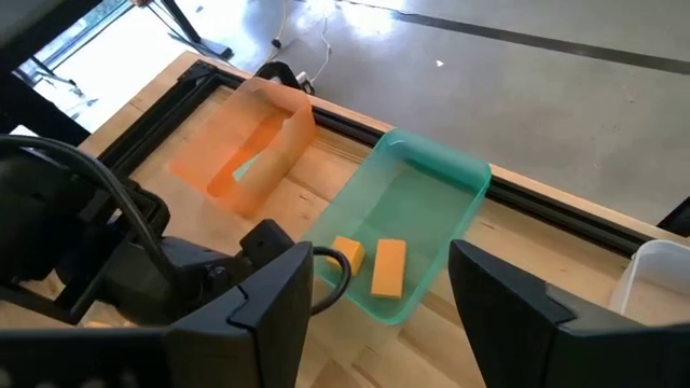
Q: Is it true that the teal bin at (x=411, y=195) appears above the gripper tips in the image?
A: Yes.
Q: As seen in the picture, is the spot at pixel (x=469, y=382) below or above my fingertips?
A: The spot at pixel (x=469, y=382) appears below the fingertips in the picture.
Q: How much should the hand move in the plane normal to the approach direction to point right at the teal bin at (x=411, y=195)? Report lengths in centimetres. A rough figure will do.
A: You'd move 6 centimetres right and 10 centimetres down.
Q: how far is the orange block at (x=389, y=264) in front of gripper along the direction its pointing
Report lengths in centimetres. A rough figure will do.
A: 23 centimetres forward.
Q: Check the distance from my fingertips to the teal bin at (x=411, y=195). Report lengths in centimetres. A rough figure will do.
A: That's about 32 centimetres.
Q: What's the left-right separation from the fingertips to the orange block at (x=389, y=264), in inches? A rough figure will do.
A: Something like 1 inch right.
